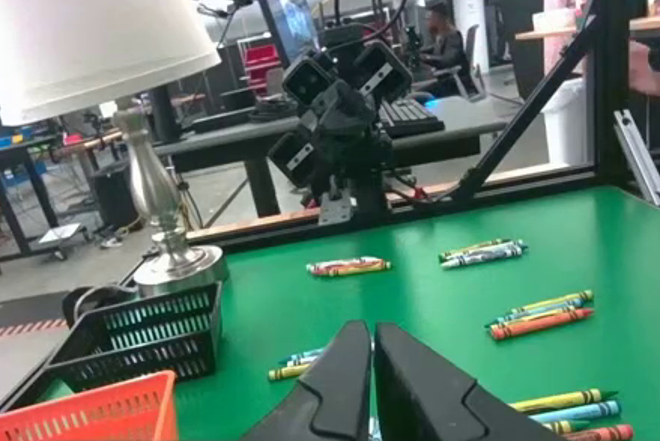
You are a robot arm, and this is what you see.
Is the tool center point of the end effector to the right of the orange tray near <121, 413>? Answer yes or no.

Yes

left or right: gripper position relative to the yellow crayon near <284, 374> in the image?

Right

Along the horizontal axis of the image, is the yellow crayon near <284, 374> left or right of the orange crayon near <541, 322>?

Left

With a forward move of 0.65 m, do the fingertips end up beyond where they'd be level with the yellow crayon near <284, 374>? Answer yes or no.

Yes

Does a forward move of 0.31 m take the gripper's fingertips past the orange tray near <121, 413>? Answer yes or no.

Yes

On the screen, to get to the orange crayon near <541, 322>, which vertical direction does the orange tray near <121, 413> need to take?

Up

